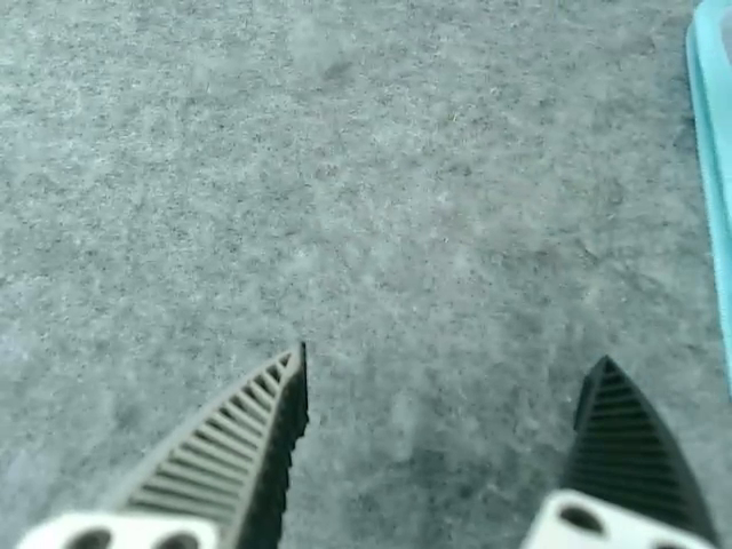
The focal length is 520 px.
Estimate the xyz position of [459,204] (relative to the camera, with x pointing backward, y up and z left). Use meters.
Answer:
(-0.175, 0.023, -0.034)

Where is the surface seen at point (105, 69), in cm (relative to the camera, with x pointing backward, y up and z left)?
(-19.1, 7.5, 9.2)

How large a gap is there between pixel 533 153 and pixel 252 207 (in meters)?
0.100

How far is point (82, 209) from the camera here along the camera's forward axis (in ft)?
0.560

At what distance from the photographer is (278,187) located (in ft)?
0.571

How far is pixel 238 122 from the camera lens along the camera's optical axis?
0.182m

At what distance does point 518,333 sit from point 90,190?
0.480ft

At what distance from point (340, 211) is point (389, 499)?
0.291ft

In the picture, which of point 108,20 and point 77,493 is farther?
point 108,20

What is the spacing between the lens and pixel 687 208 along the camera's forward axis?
0.179 meters

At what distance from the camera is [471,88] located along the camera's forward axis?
0.633 feet

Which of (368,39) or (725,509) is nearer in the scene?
(725,509)

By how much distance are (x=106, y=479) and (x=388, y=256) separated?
10.4 cm

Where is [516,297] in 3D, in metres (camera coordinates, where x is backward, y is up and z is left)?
(-0.164, -0.008, -0.050)

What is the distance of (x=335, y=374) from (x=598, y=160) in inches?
4.68

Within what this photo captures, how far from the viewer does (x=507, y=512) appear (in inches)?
5.65

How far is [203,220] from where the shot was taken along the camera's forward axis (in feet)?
0.556

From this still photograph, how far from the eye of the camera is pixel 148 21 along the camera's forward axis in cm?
19.8

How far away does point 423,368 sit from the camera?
156mm

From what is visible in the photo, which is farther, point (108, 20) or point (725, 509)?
point (108, 20)

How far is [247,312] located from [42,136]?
0.322 feet
